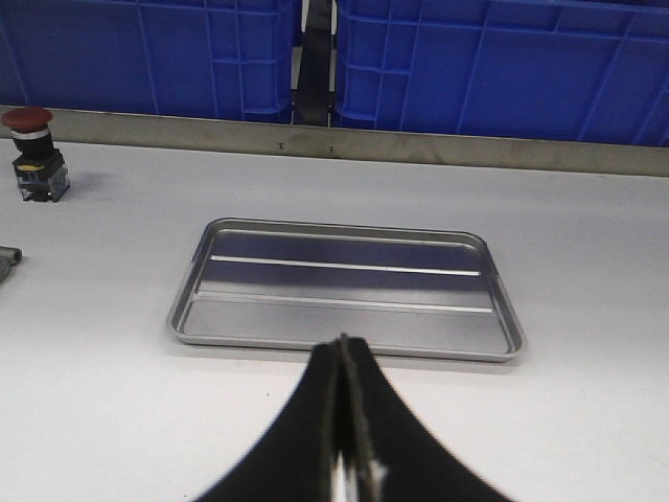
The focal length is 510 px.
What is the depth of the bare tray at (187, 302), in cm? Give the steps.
Physical span ≈ 24.0 cm
Edge pixels: (184, 279), (509, 299)
Apparent span = sqrt((509 - 184)^2 + (299 - 279)^2) = 326 px
Distance from the camera = focal length * physical span / apparent span = 510 * 24.0 / 326 = 37.5 cm
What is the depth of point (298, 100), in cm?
60.8
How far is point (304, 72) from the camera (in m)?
0.671
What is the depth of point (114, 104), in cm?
56.4
